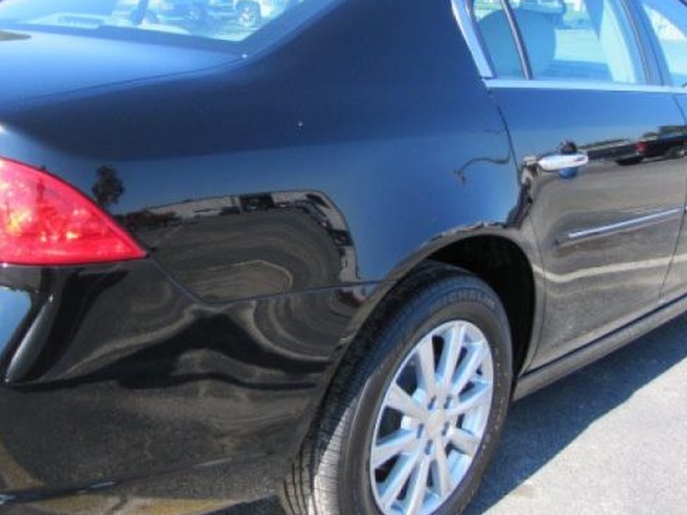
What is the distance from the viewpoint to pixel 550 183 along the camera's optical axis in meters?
2.75

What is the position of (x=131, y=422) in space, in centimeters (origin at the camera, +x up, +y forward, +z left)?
(-32, 181, 42)

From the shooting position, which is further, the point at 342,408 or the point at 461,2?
the point at 461,2

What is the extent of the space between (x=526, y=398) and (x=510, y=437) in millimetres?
379

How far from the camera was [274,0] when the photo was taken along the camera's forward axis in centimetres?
247

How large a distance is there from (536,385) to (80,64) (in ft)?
5.89

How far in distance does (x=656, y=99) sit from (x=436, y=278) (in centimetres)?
142

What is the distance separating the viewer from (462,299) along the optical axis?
249 cm

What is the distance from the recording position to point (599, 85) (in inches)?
123

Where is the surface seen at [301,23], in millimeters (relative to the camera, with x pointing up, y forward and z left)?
(572, 2259, 104)

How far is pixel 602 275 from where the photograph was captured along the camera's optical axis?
318 cm

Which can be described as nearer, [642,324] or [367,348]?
[367,348]

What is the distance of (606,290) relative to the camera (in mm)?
3252

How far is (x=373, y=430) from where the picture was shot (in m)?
2.32

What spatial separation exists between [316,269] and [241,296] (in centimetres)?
21

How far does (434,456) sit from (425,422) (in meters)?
0.13

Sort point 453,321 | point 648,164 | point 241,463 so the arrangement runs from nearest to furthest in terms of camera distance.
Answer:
1. point 241,463
2. point 453,321
3. point 648,164

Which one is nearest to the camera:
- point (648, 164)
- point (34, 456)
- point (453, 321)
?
point (34, 456)

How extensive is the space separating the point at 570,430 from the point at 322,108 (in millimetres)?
1908

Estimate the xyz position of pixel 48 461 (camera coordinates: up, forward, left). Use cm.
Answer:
(-39, 173, 56)

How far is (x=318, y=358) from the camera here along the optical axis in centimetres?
209

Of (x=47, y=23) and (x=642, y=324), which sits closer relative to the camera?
(x=47, y=23)

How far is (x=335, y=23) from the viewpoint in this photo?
7.49ft
